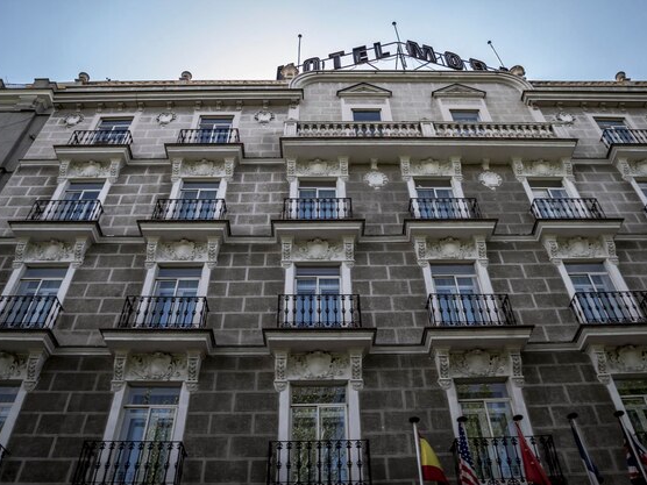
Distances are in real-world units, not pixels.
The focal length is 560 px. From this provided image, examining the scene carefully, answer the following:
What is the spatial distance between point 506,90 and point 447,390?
15.2 m

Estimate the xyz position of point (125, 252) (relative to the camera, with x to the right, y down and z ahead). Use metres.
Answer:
(-6.19, 0.33, 17.43)

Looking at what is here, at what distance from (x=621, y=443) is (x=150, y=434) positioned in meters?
11.3

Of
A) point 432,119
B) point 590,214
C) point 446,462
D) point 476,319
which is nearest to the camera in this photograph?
point 446,462

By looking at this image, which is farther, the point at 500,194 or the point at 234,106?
the point at 234,106

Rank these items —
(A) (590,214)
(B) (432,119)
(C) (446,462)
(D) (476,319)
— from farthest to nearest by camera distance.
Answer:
(B) (432,119) → (A) (590,214) → (D) (476,319) → (C) (446,462)

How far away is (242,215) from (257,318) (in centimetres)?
431

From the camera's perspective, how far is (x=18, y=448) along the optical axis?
13.1 metres

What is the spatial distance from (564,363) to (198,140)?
1484cm

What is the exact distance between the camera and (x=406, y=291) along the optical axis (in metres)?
16.3

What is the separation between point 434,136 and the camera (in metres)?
20.2

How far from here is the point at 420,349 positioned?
14.8m

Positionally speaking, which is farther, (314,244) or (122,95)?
(122,95)

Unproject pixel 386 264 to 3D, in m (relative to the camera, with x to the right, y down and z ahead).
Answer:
(1.95, 0.68, 17.04)

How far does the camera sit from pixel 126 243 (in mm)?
17692

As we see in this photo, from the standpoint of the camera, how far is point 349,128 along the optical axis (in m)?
21.2

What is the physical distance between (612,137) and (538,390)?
12328 mm

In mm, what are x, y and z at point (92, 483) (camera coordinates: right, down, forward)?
(-5053, 5270, 12234)

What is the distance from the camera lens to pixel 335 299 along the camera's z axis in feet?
52.4

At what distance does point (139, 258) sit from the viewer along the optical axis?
1726 centimetres

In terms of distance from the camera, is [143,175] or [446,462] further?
[143,175]

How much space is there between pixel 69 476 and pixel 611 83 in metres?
25.2

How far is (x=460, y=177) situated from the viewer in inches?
782
